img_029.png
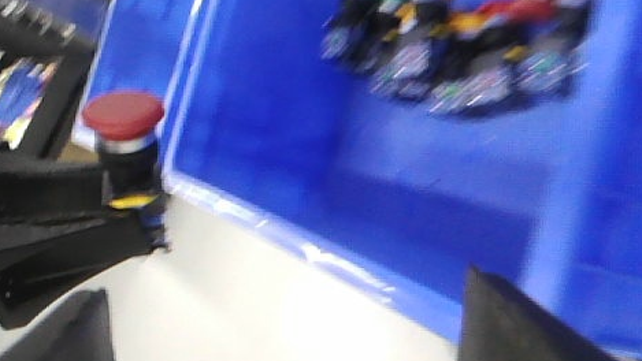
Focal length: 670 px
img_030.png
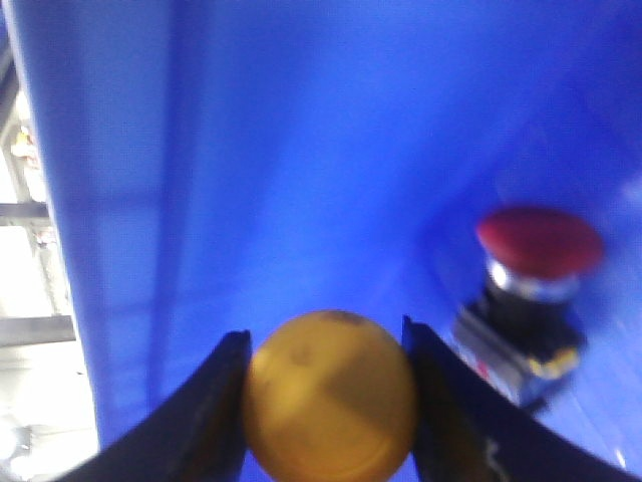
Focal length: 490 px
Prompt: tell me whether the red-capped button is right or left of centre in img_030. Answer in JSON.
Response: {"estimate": "right"}

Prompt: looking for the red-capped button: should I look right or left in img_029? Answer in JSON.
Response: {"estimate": "left"}

